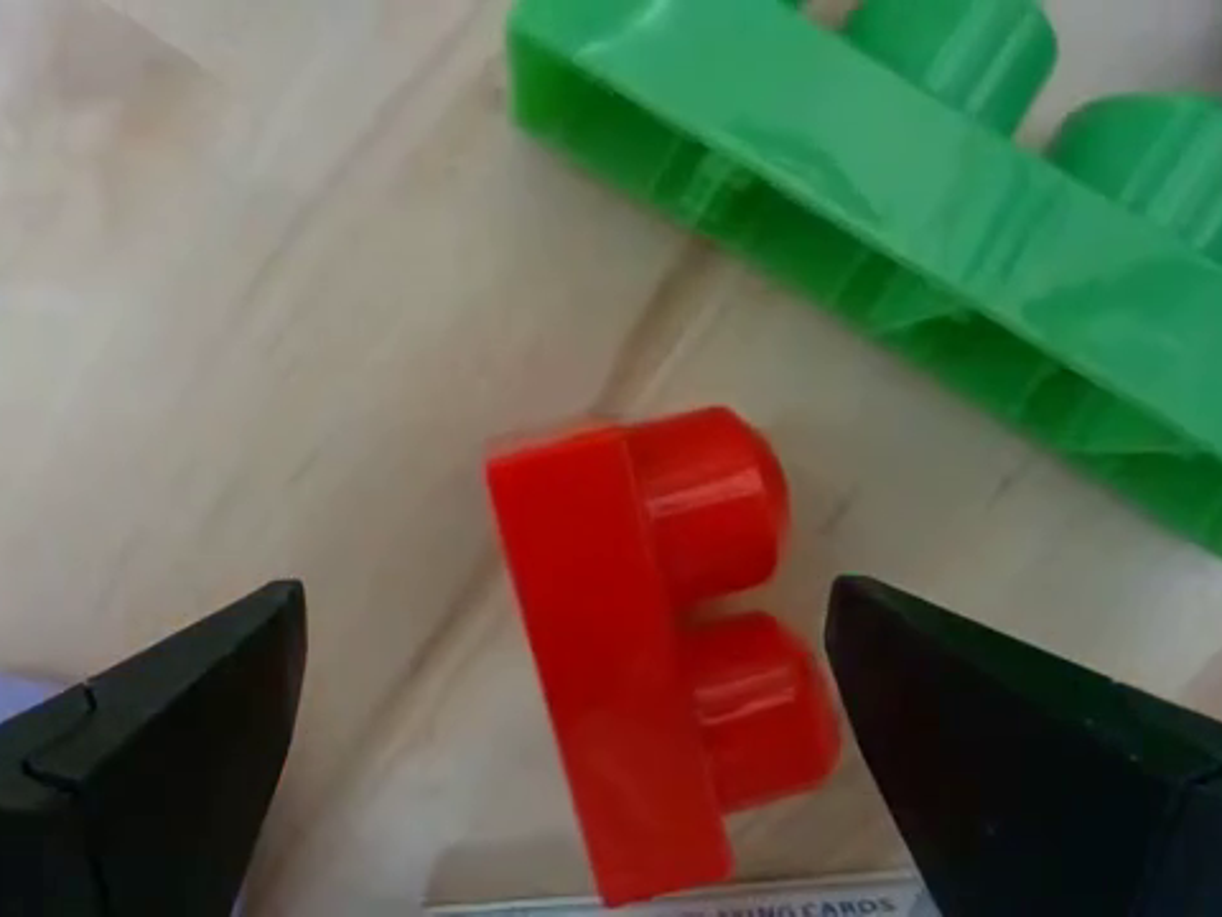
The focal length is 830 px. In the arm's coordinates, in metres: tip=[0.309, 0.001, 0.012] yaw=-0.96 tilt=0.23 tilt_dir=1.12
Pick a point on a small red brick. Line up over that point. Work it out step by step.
Small red brick: at (658, 640)
Where the gripper would land: (574, 610)
Error right in the picture: about 0.010 m
Error up in the picture: about -0.002 m
Picture right, in the arm's axes = (cos(yaw), sin(yaw)) = (cos(-0.96), sin(-0.96)) = (0.574, -0.819)
Picture up, in the arm's axes = (-sin(yaw), cos(yaw)) = (0.819, 0.574)
Move = error right * picture right + error up * picture up = 0.010 * (0.574, -0.819) + (-0.002) * (0.819, 0.574) = (0.004, -0.009) m
Target = tip + move = (0.309, 0.001) + (0.004, -0.009) = (0.313, -0.008) m
Distance to move = sqrt(0.004^2 + (-0.009)^2) = 0.010 m
Lined up before the move (within 0.02 m)? 0.010 < 0.02, so yes
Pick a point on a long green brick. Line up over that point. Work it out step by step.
Long green brick: at (953, 230)
Where the gripper would land: (574, 610)
Error right in the picture: about 0.042 m
Error up in the picture: about 0.048 m
Picture right, in the arm's axes = (cos(yaw), sin(yaw)) = (cos(-0.96), sin(-0.96)) = (0.574, -0.819)
Picture up, in the arm's axes = (-sin(yaw), cos(yaw)) = (0.819, 0.574)
Move = error right * picture right + error up * picture up = 0.042 * (0.574, -0.819) + 0.048 * (0.819, 0.574) = (0.063, -0.007) m
Target = tip + move = (0.309, 0.001) + (0.063, -0.007) = (0.372, -0.006) m
Distance to move = sqrt(0.063^2 + (-0.007)^2) = 0.063 m
Lined up before the move (within 0.02 m)? 0.063 >= 0.02, so no
